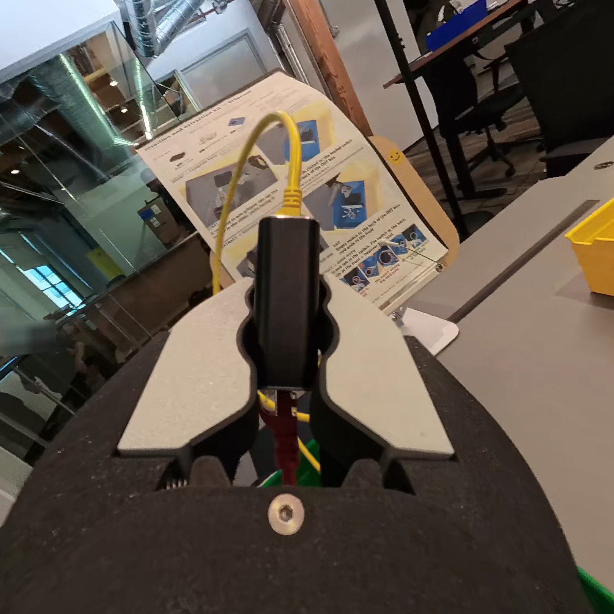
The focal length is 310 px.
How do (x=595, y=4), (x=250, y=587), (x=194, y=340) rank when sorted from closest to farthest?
(x=250, y=587) → (x=194, y=340) → (x=595, y=4)

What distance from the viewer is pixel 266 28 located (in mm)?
3765

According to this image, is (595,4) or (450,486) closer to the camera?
(450,486)

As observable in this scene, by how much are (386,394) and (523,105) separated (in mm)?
5192

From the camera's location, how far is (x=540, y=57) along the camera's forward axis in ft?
3.73

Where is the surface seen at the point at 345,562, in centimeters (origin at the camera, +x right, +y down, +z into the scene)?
(0.5, 3.7, 4.6)

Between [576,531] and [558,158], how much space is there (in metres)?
1.22

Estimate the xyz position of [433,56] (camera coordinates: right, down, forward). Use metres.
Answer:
(0.812, -1.631, 1.990)

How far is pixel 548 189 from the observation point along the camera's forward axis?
75.3 centimetres

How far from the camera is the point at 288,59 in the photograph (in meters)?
4.05

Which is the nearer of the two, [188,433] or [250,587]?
[250,587]

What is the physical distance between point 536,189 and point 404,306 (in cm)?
51.8

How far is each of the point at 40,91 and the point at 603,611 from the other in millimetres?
4787

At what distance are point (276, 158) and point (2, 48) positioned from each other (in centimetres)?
268.3

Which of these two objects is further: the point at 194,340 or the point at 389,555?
the point at 194,340

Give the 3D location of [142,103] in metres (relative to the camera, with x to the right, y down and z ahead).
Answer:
(-1.883, -2.335, 3.324)

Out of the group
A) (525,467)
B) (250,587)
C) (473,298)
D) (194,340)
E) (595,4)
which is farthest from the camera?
(595,4)

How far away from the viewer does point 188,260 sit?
420.6 centimetres

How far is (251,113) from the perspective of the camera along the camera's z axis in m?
0.47

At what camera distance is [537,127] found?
10.033 ft

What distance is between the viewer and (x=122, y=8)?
93.53 inches

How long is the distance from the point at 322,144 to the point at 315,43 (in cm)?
285.9

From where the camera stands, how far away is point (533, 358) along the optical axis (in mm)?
433
